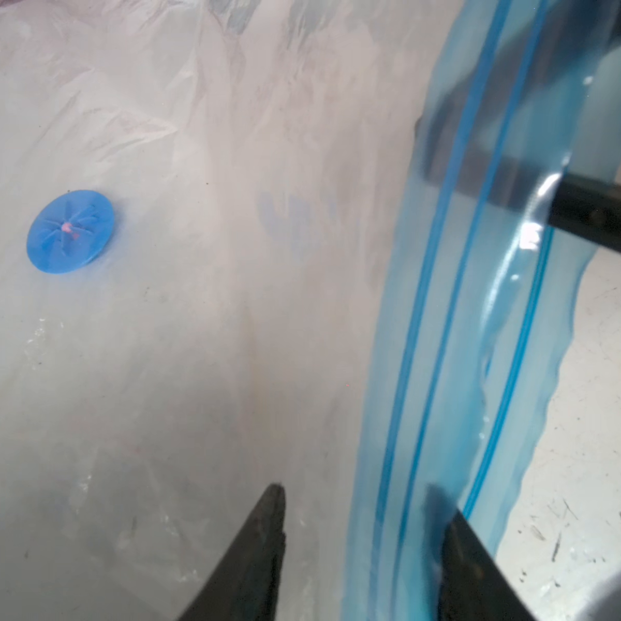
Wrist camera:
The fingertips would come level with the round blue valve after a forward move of 15.7 centimeters.
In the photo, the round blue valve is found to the left of the gripper.
